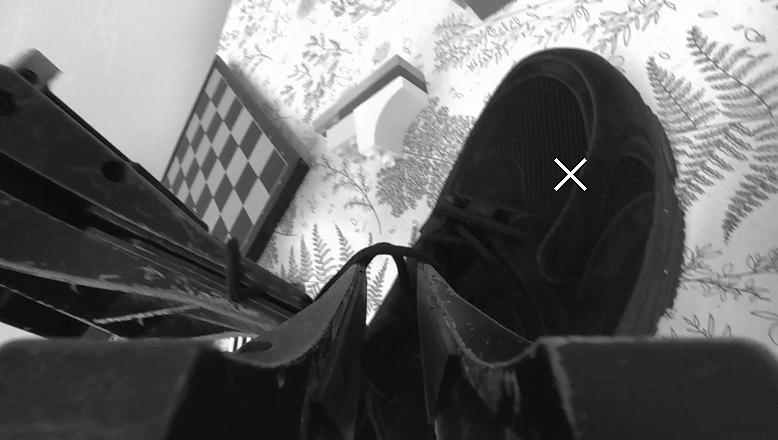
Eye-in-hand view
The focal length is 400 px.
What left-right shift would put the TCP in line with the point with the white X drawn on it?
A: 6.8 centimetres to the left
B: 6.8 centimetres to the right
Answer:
B
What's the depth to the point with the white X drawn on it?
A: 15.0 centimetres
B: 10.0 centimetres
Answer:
A
